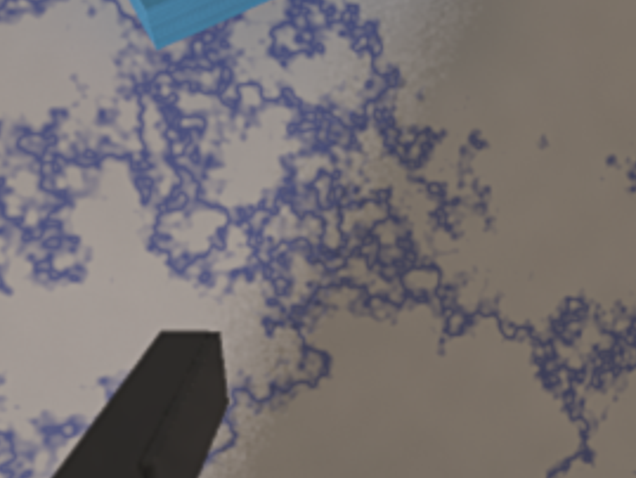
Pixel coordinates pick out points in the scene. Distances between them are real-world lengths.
distance from the spot at pixel [197, 88] to the spot at pixel [433, 349]? Tell me briefly.
Roughly 3.5 inches in a straight line.
Determine whether the spot at pixel [622, 360] is positioned at a distance of less than 20 inches from the camera. Answer yes or no.
Yes
At what distance from the camera does the spot at pixel [360, 344] appear? Tell me briefly.
It's 8.2 inches away.
Please report the distance between the lens and the spot at pixel [611, 349]. Tell me briefly.
I'd estimate 8.5 inches.
